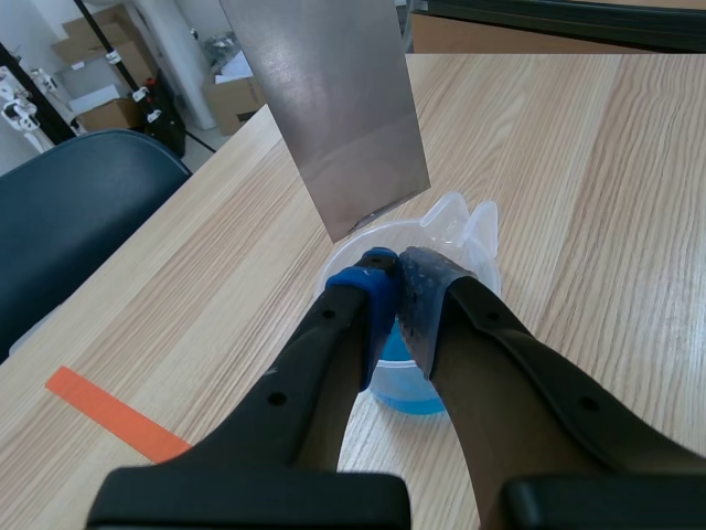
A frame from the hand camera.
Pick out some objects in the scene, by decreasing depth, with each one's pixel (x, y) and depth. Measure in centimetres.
- cardboard box: [82, 45]; 203.2 cm
- cardboard box: [231, 103]; 202.8 cm
- cardboard box: [119, 113]; 193.0 cm
- black metal stand: [50, 120]; 150.3 cm
- cardboard box: [430, 34]; 76.4 cm
- dark blue chair: [66, 210]; 46.3 cm
- orange tape strip: [142, 434]; 29.7 cm
- clear plastic cup: [469, 240]; 23.6 cm
- metal plate: [332, 75]; 12.0 cm

